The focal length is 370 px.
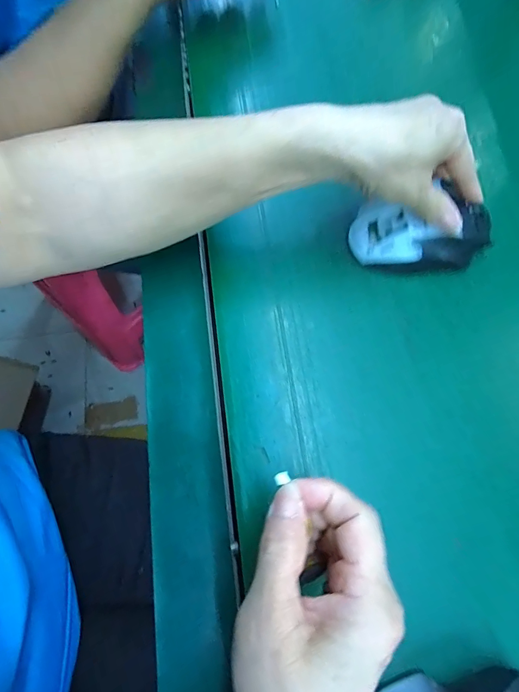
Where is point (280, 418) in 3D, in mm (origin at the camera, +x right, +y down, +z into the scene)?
(15, 53, 269)

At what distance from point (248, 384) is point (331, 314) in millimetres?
90

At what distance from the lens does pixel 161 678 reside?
211mm

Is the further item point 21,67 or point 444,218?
point 21,67

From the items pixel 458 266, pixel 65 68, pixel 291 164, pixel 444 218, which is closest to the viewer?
pixel 291 164

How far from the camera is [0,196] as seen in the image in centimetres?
20.3

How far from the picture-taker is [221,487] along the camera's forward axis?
247 mm

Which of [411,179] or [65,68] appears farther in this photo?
[65,68]

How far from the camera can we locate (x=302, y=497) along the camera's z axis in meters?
0.18

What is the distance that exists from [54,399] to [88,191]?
40.03 inches

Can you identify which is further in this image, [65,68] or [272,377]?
[65,68]

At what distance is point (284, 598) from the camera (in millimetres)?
155

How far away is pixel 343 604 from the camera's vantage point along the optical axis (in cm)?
15.0

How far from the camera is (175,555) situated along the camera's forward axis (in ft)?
0.77

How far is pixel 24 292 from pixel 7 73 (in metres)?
0.98

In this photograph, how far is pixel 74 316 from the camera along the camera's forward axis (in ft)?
2.76

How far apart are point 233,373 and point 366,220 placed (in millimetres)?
169

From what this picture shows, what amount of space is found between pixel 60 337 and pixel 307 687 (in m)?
1.18

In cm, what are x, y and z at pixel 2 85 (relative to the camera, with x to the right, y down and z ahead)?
(-23.4, -23.8, 33.7)

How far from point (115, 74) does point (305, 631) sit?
47.2 centimetres

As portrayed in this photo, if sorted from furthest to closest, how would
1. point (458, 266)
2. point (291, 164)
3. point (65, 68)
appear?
point (65, 68) → point (458, 266) → point (291, 164)

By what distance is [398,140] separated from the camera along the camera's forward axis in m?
0.22

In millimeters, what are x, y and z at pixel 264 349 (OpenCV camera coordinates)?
(4, 3, 287)
